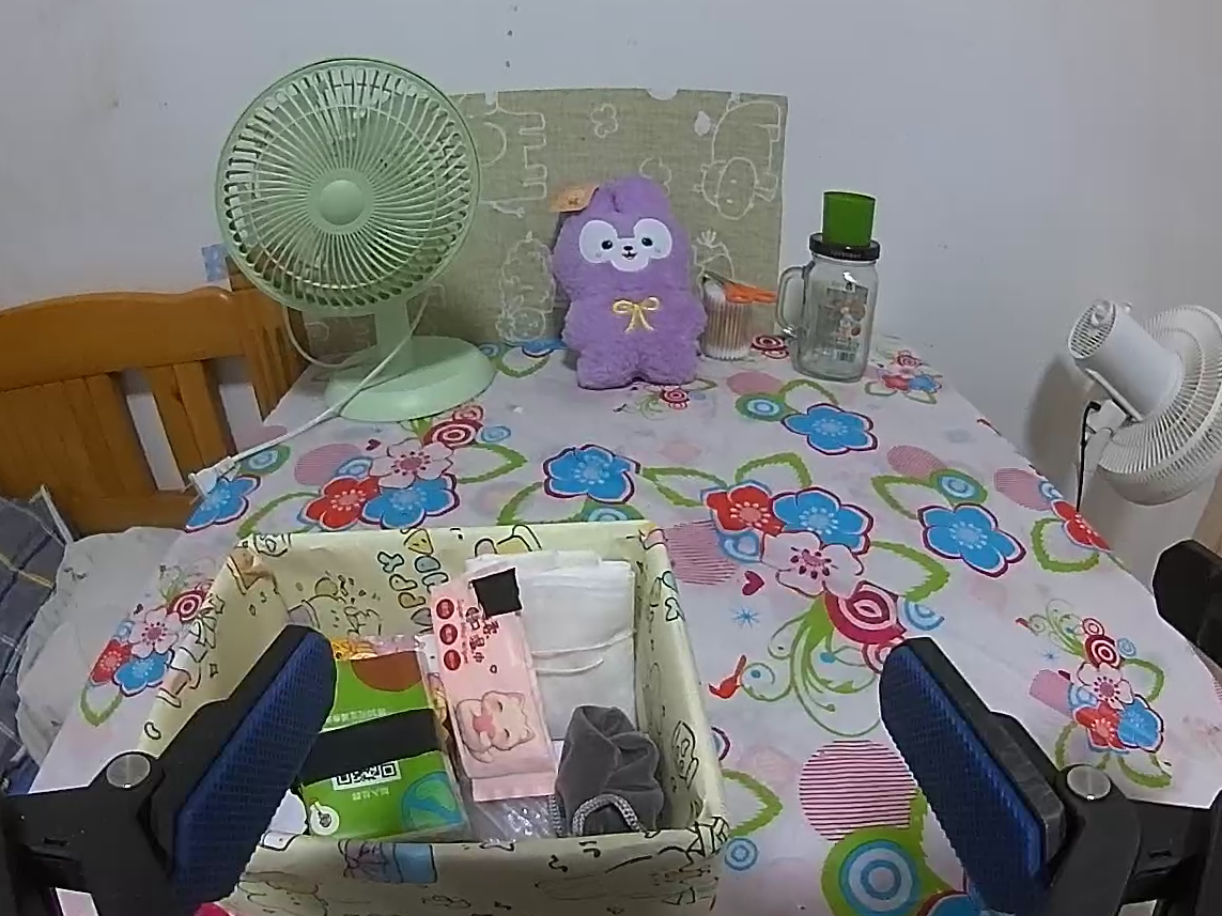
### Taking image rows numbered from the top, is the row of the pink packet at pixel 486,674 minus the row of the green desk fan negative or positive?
Positive

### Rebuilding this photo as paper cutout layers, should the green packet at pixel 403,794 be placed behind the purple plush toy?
No

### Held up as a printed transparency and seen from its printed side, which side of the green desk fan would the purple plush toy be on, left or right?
Right

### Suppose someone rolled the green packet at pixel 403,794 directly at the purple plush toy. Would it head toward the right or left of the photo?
Right

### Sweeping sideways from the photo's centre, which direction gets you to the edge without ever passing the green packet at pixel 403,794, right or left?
Right

